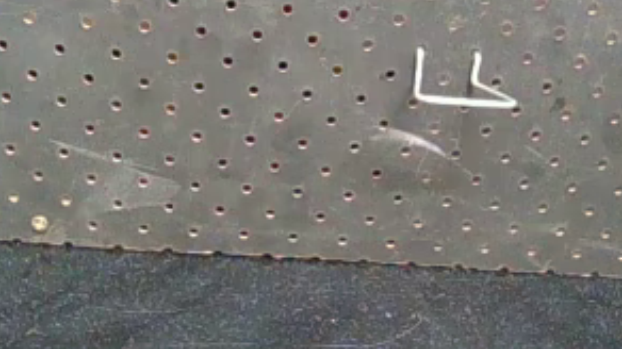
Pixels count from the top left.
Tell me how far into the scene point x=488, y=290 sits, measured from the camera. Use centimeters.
36.4 centimeters or so.
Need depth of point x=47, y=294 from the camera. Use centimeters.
32.6 centimeters.
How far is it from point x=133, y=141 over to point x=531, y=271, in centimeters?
Roughly 22.4 centimeters in a straight line.
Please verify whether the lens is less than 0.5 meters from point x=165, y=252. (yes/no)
Yes
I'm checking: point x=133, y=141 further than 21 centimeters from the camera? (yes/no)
Yes
